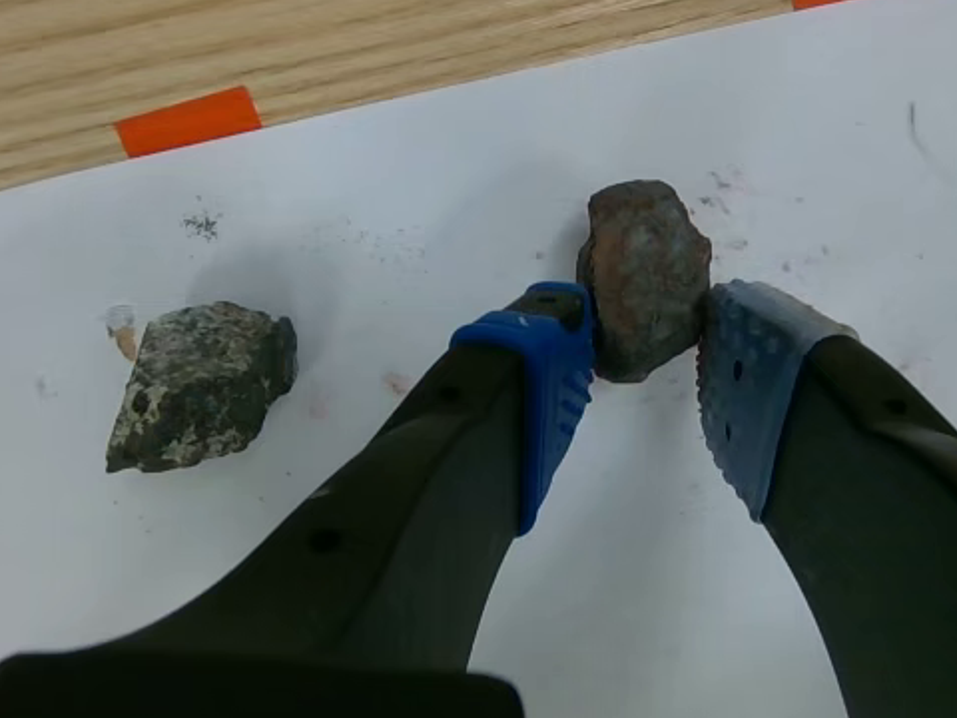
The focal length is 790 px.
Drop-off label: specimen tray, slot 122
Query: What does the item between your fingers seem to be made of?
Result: It seems to be made of rough, brownish stone.
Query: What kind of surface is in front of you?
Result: A white sheet on a wooden surface
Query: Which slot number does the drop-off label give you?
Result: Slot 122
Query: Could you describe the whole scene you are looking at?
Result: Two rocks are on a smudged white sheet, with a strip of light wood and pieces of orange tape along the top. A reddish-brown rock sits between the two gripper fingers, one with a blue tip and one with a pale, textured tip. A dark, speckled rock lies off to the left.
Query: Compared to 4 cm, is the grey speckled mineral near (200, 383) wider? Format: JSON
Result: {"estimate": false}
